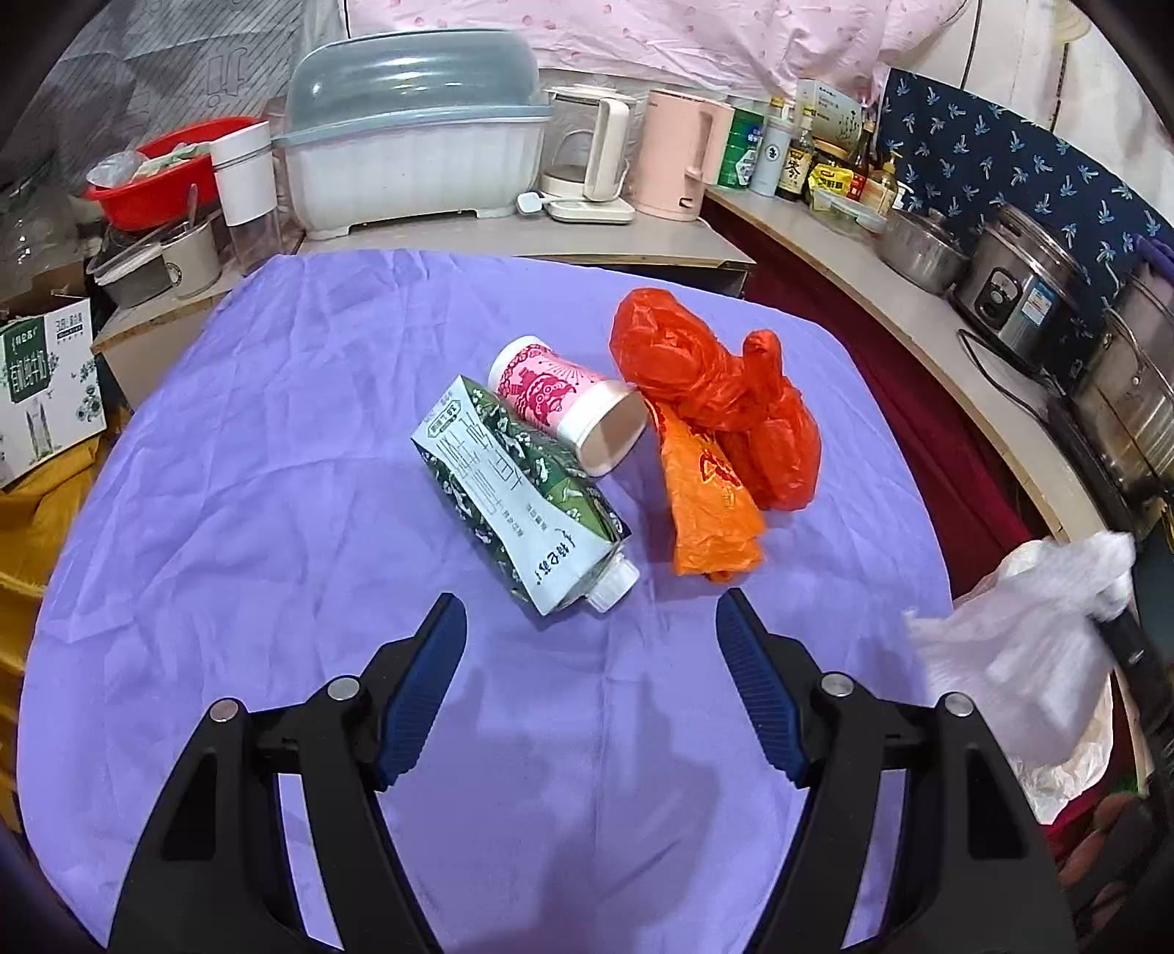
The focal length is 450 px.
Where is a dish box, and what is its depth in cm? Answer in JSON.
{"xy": [412, 147], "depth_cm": 44.4}
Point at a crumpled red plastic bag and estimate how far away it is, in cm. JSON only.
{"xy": [705, 375], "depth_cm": 21.2}
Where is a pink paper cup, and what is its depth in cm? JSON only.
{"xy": [566, 401], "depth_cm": 23.5}
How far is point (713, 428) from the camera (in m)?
0.235
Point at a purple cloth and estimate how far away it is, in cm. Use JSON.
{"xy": [257, 514], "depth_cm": 21.0}
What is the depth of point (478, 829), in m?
0.141
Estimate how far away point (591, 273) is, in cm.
43.7
